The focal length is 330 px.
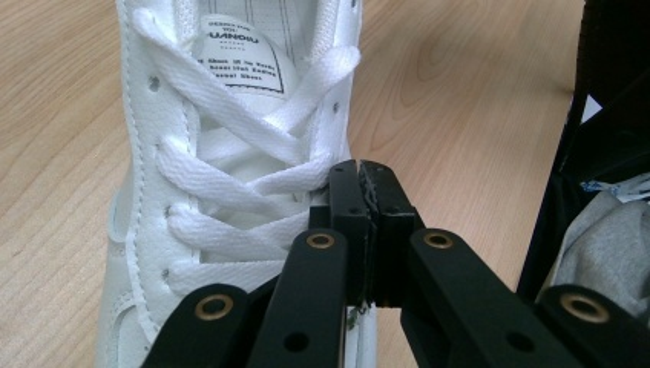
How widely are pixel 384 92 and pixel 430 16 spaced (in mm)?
97

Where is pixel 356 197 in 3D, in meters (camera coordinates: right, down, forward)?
(0.008, 0.003, 0.084)

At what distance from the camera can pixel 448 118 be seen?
23.7 cm

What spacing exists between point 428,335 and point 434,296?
0.014 m

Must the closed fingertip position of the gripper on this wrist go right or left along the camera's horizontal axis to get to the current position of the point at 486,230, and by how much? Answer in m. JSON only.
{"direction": "right", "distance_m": 0.096}

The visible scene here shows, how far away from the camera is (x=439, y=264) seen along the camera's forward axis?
63mm

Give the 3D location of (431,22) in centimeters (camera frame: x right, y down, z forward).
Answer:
(8.5, -12.9, 26.5)

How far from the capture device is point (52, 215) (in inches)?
5.41

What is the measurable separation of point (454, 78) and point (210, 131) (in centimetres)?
20.5

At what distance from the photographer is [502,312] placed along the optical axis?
51 mm

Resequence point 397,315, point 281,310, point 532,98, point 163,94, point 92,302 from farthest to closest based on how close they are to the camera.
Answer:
point 532,98
point 397,315
point 92,302
point 163,94
point 281,310

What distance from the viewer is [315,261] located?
2.52 inches

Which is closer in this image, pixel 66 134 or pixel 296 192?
pixel 296 192

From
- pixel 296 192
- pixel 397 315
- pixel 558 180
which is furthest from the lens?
pixel 558 180

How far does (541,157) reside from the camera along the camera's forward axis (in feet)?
0.857

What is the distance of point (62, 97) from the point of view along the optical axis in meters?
0.153

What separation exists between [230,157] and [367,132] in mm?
114

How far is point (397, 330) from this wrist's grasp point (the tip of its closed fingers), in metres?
0.102

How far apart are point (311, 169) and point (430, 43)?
0.199m

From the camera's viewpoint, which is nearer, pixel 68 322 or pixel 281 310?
pixel 281 310

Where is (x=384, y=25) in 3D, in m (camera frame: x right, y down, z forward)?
(0.043, -0.117, 0.244)

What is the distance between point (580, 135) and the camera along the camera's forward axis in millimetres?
280

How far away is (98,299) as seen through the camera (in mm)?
134

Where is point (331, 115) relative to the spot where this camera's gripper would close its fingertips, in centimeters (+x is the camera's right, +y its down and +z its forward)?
(-0.8, -2.5, 0.0)

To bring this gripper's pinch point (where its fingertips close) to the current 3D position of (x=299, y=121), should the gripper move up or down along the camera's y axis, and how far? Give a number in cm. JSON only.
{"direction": "up", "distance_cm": 2.2}

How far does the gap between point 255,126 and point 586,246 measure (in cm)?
24.3

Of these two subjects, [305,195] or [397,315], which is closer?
[305,195]
